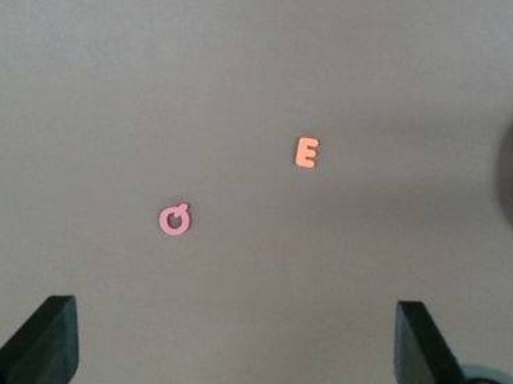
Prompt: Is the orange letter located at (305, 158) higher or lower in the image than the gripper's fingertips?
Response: higher

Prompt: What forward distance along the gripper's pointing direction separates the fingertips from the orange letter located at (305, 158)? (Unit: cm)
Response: about 42.6 cm

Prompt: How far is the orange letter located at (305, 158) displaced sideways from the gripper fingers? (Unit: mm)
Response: right by 47 mm

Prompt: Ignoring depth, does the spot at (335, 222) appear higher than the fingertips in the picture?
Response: yes

